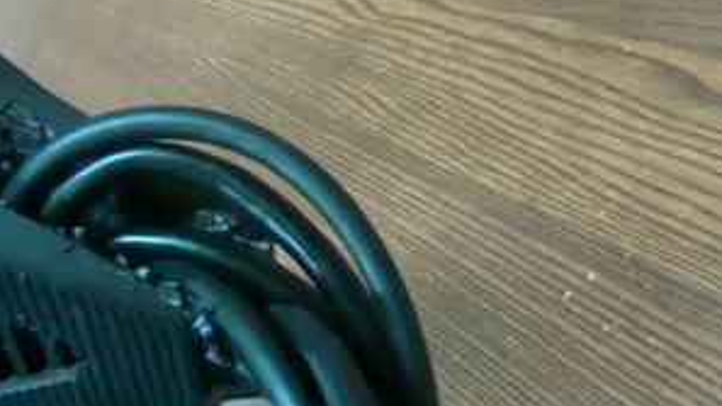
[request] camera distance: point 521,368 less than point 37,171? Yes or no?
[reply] No.
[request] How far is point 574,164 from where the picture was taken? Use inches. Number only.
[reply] 11
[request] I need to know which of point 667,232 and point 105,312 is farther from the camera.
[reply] point 667,232
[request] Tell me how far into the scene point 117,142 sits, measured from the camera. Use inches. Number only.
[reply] 4
